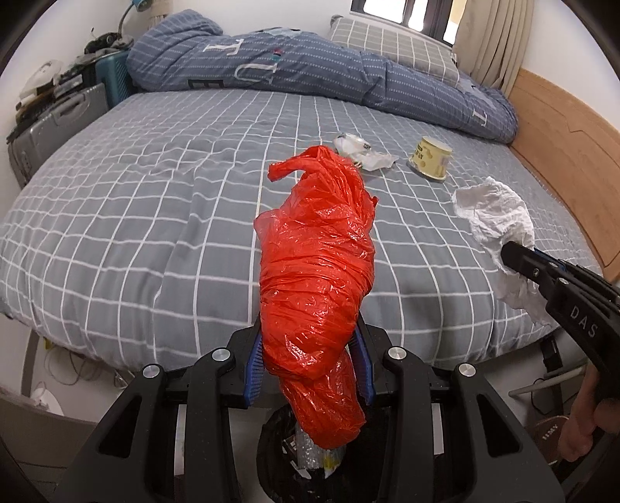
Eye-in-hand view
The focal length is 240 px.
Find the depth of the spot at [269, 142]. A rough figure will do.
16 in
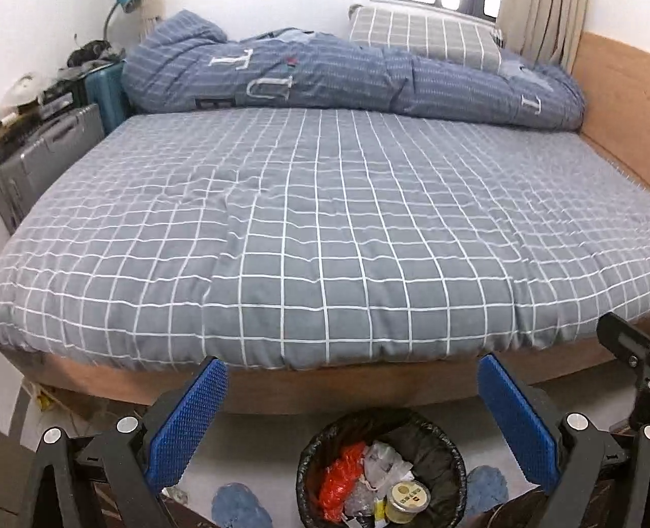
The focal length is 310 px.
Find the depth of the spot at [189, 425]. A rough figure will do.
3 in
